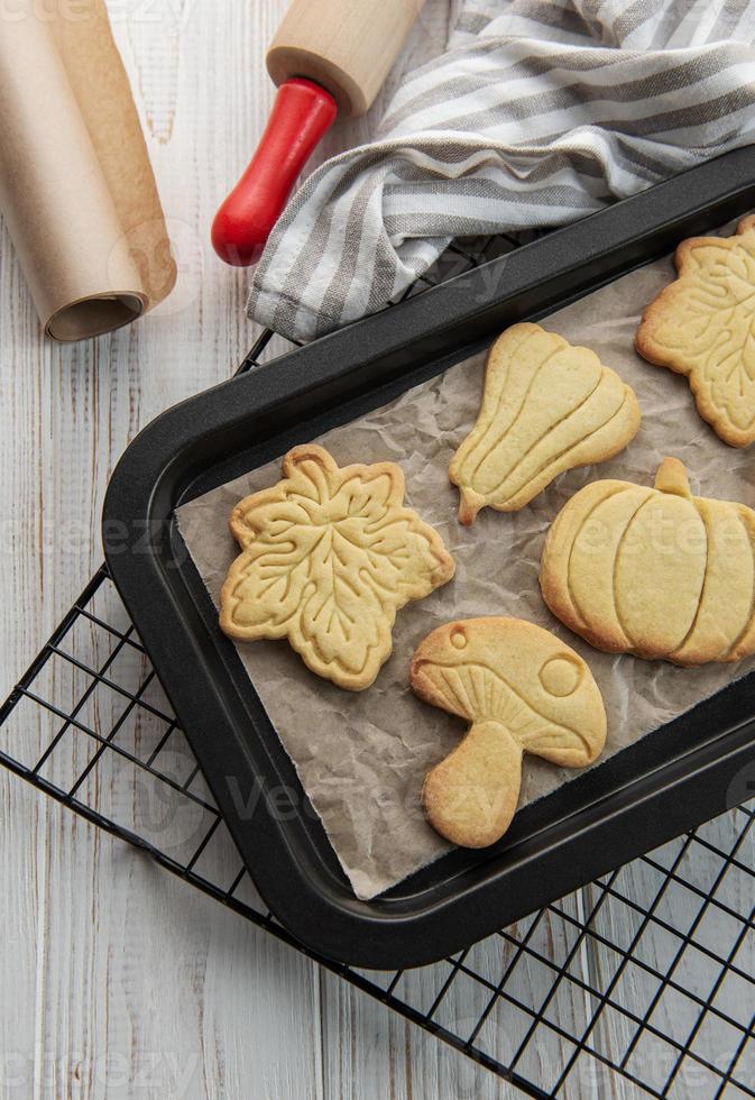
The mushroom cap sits 52.9 cm from the camera.
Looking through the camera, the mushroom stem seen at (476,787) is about 51.9 cm away.
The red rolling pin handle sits 56.9 cm from the camera.
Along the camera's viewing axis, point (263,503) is 54.3 cm out.
